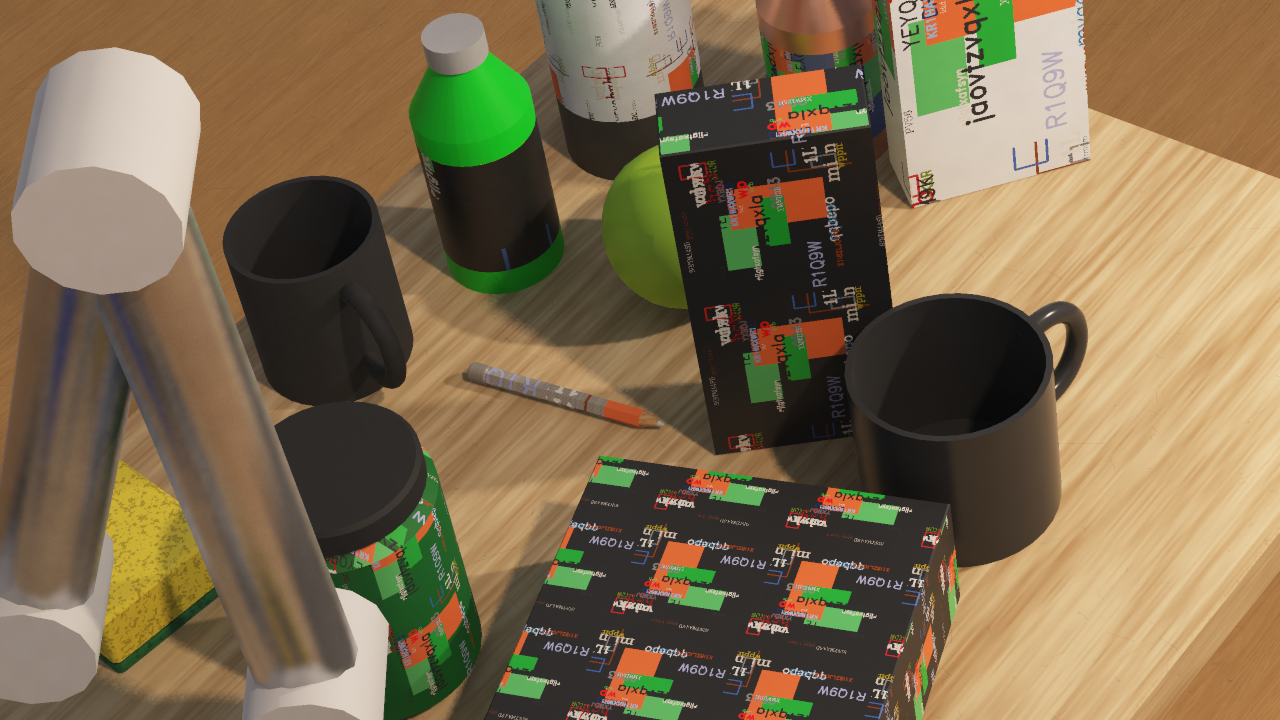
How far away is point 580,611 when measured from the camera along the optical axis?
3.937 ft

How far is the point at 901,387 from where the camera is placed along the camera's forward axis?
4.270 feet

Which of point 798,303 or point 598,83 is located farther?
point 598,83

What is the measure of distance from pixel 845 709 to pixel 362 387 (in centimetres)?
35.3

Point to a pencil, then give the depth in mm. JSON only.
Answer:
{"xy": [561, 396], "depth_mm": 1367}

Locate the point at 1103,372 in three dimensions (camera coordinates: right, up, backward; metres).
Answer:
(0.215, -0.006, -1.337)

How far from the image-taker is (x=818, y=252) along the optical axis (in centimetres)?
125.0

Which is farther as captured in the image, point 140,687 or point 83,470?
point 140,687

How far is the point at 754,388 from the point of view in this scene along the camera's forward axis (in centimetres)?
130.6

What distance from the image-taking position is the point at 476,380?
1.389 meters

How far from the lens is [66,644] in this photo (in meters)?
1.128

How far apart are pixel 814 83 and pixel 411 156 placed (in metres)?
1.707

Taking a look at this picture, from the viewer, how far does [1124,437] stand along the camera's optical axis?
51.45 inches

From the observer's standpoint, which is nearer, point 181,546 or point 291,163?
point 181,546

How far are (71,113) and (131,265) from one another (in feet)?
0.170

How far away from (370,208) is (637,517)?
235 mm

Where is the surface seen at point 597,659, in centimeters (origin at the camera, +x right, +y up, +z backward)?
(-1.7, -12.2, -118.0)

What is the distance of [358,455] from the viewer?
119.5cm
